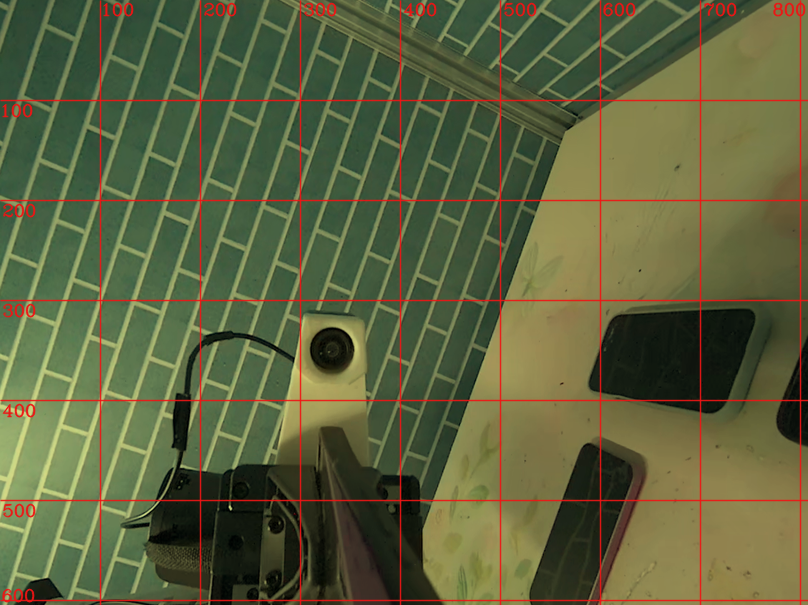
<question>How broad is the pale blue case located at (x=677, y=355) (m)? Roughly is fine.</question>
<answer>0.08</answer>
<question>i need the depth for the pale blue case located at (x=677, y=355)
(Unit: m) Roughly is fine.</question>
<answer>0.36</answer>
